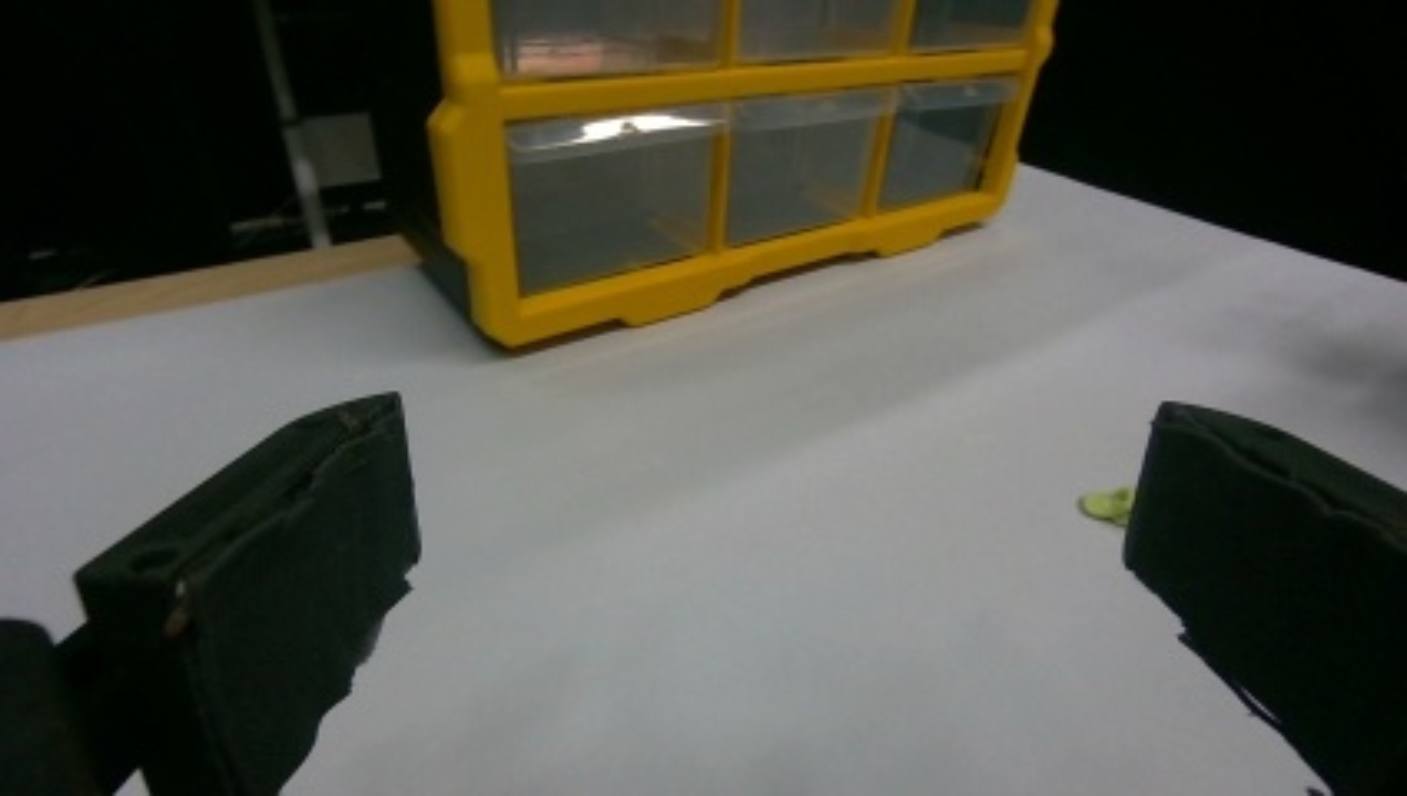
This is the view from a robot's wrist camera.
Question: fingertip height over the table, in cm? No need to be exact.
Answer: 12 cm

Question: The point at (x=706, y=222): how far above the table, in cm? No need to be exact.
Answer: 4 cm

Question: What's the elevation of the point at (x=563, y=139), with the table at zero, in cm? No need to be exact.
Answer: 10 cm

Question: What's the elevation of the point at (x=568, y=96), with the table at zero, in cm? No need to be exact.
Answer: 12 cm

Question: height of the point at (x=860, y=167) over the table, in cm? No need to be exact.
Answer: 6 cm

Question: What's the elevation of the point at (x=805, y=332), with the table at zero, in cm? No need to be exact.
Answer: 0 cm

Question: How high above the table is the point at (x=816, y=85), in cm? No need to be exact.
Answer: 11 cm

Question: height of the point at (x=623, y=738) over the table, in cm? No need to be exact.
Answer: 0 cm

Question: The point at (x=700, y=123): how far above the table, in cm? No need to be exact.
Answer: 10 cm

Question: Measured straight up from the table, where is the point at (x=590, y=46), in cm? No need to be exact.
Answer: 13 cm

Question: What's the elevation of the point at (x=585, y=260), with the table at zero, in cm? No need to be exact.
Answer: 4 cm

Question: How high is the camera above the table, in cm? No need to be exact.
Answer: 19 cm

